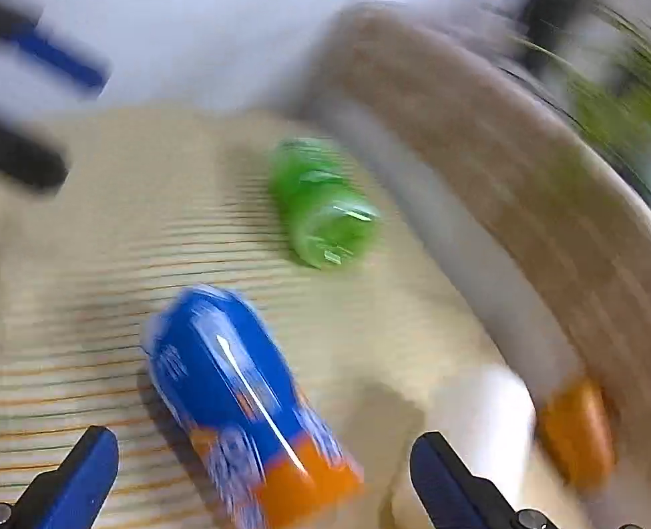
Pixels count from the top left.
In camera coordinates, point column 596, row 202 has a depth of 29.9 centimeters.
Between point column 344, row 292 and point column 130, row 266, the one more in the foreground is point column 130, row 266.
Along the camera's viewing axis, point column 165, row 21 is 39.6 centimeters out.
